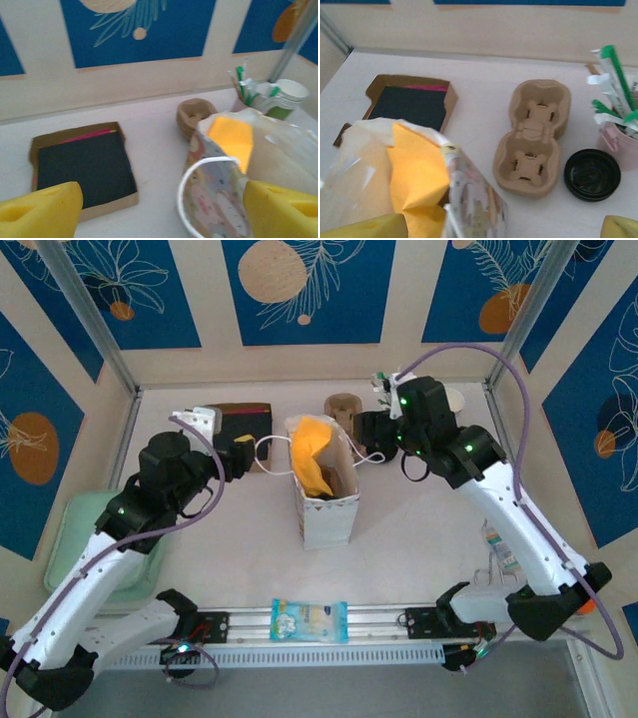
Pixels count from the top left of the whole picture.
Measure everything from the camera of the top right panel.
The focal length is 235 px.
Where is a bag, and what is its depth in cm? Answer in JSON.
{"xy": [472, 232], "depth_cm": 21.6}
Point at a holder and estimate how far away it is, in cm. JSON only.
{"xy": [533, 138], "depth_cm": 39.9}
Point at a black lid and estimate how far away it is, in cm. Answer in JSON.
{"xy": [591, 174], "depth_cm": 40.8}
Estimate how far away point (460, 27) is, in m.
0.594
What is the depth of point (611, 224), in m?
0.087
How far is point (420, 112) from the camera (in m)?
0.550
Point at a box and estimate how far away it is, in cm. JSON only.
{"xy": [410, 104], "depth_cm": 56.6}
